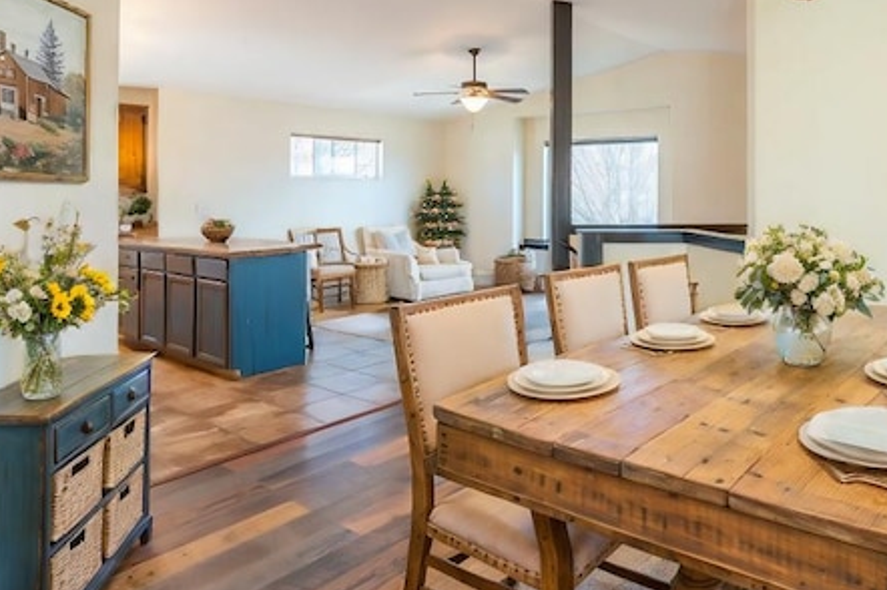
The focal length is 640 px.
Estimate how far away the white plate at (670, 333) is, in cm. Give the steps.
Edge pixels: (636, 333), (709, 333)
Real span ≈ 24.1 cm
Apparent span = 709 − 636 = 73 px
Distance from the camera = focal length × real span ÷ apparent span = 640 × 24.1 ÷ 73 = 211.3 cm
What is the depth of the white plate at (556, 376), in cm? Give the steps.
Edge pixels: (512, 374), (613, 374)
Real span ≈ 26.1 cm
Apparent span = 613 − 512 = 101 px
Distance from the camera = focal length × real span ÷ apparent span = 640 × 26.1 ÷ 101 = 165.4 cm
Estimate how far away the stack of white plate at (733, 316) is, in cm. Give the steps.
Edge pixels: (698, 315), (767, 315)
Real span ≈ 26.4 cm
Apparent span = 767 − 698 = 69 px
Distance from the camera = focal length × real span ÷ apparent span = 640 × 26.4 ÷ 69 = 244.9 cm
